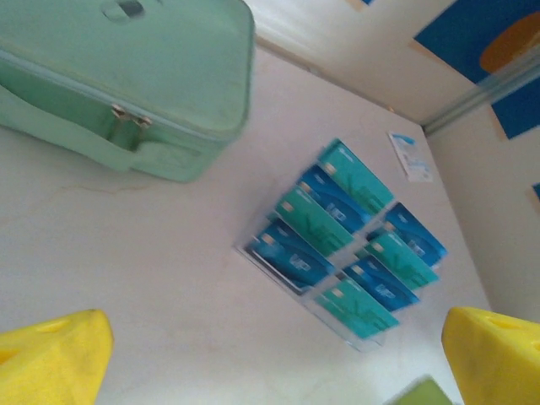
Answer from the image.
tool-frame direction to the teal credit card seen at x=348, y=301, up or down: Down.
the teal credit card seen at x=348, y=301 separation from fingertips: 29.3 cm.
